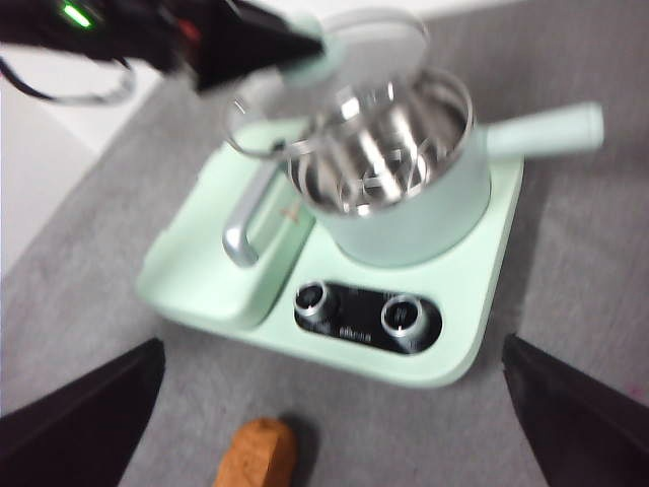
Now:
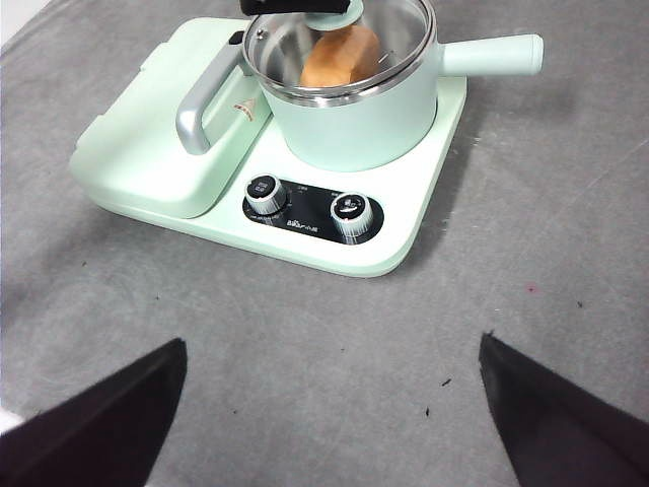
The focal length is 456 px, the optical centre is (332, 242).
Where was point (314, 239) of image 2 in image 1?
[369, 350]
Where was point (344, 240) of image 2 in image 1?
[401, 350]
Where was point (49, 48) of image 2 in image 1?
[127, 157]
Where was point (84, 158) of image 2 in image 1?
[150, 277]
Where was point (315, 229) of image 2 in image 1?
[369, 338]
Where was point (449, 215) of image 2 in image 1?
[523, 302]
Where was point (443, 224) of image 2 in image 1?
[517, 313]
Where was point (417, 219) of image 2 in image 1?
[481, 319]
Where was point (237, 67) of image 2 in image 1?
[280, 174]
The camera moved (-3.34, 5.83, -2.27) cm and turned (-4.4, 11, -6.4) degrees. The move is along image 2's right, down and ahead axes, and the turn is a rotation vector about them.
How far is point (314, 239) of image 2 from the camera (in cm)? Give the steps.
In image 1: (369, 350)
Lens distortion: small
With the camera's turn undone = (369, 350) rotated by (4.4, -11, 6.4) degrees = (271, 313)
Disparity in y = 313 - 239 = 74 px
Pixels from centre = 313 - 242 = 71 px
Depth = (focal length * move down - pixels from centre * move ahead) / disparity = (456 * 5.83 - 71 * (-2.27)) / 74 = (2658.48 - (-161.17)) / 74 = 2819.65 / 74 = 38.1 cm
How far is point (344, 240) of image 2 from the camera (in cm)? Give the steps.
In image 1: (401, 350)
Lens distortion: small
With the camera's turn undone = (401, 350) rotated by (4.4, -11, 6.4) degrees = (302, 315)
Disparity in y = 315 - 240 = 75 px
Pixels from centre = 315 - 242 = 73 px
Depth = (focal length * move down - pixels from centre * move ahead) / disparity = (456 * 5.83 - 73 * (-2.27)) / 75 = (2658.48 - (-165.71)) / 75 = 2824.19 / 75 = 37.7 cm
